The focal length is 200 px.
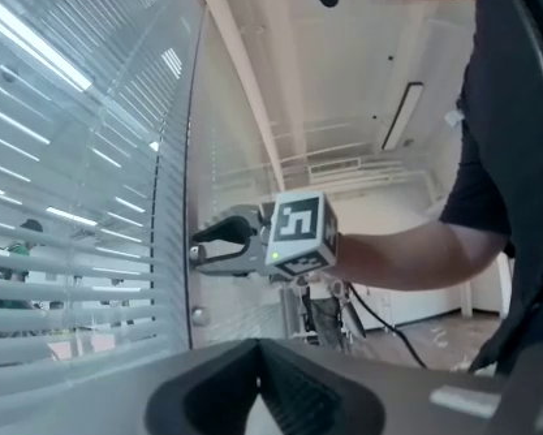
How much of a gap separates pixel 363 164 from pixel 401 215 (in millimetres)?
1095

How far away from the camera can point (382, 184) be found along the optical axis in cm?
336.3

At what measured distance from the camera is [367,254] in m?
0.281

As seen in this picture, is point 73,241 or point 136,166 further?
point 136,166

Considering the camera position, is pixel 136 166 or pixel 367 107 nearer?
pixel 136 166

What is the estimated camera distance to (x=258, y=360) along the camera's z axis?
88 millimetres

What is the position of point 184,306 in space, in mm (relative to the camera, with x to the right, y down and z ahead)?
(-124, 127, 246)

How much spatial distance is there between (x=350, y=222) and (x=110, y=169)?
3.499 metres

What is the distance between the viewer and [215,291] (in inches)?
14.23

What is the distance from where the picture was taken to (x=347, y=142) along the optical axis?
124.90 inches

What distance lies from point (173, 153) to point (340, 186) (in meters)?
3.379

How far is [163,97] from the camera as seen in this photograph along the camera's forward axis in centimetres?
31.9

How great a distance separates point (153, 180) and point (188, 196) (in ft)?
0.220

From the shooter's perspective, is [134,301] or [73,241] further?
[134,301]

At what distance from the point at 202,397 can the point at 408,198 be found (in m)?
4.117

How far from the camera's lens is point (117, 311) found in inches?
6.37

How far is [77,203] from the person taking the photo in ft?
0.470

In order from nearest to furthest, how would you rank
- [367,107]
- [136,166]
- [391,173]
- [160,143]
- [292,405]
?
1. [292,405]
2. [136,166]
3. [160,143]
4. [367,107]
5. [391,173]

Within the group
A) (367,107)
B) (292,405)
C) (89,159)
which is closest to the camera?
(292,405)

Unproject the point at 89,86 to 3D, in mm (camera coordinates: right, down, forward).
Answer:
(-213, -171, 162)

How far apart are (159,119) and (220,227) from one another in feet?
0.744

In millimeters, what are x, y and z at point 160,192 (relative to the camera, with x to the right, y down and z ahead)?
(-170, -43, 278)

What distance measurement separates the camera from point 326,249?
0.194 m
